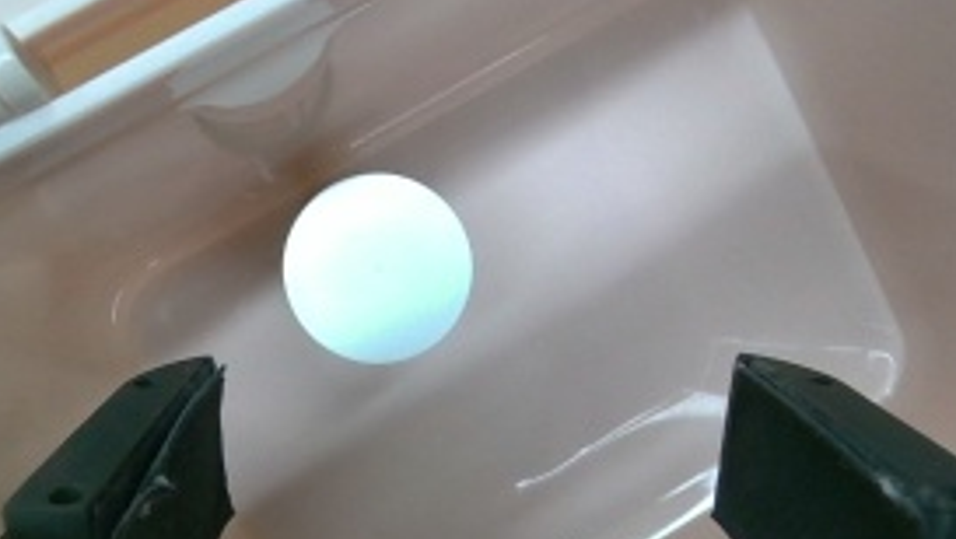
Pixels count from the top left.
Width of the round white cap greater than 87 mm? (Y/N)

N

For this image, determine the depth of the round white cap. (Unit: mm)

160

